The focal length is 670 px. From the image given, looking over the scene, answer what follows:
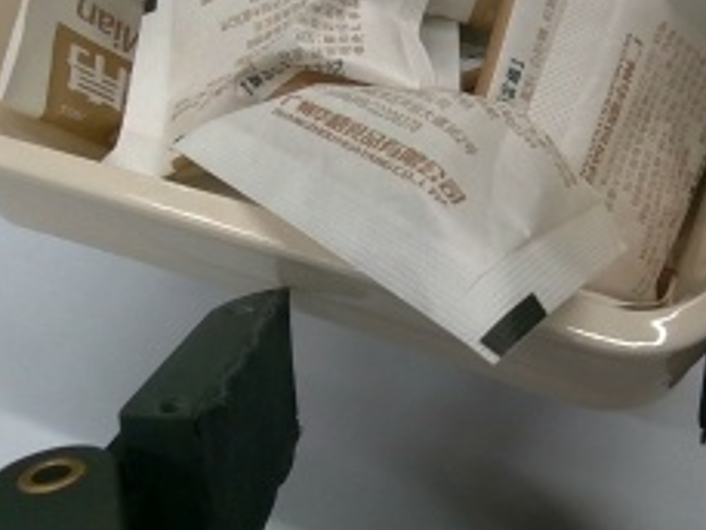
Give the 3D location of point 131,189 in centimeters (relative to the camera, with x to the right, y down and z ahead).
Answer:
(-3.1, -1.0, 10.0)

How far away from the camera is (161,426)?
68 millimetres

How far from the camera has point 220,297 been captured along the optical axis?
0.172 metres

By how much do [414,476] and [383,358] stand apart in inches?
1.12

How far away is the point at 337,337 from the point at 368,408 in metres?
0.020

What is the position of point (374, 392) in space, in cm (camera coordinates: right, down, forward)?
(0.5, 2.8, 14.8)

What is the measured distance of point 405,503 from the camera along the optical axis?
13.2 centimetres

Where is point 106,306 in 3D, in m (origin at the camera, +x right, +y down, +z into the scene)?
(-0.061, 0.011, 0.176)

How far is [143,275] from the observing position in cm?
18.0

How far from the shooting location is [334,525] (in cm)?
13.2

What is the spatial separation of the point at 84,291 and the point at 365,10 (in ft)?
0.379

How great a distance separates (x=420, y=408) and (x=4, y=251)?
123mm

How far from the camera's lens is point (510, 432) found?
0.449 feet

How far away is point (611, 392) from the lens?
8.9 centimetres

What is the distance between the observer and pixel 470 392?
144mm

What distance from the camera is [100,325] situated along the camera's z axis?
6.81 inches
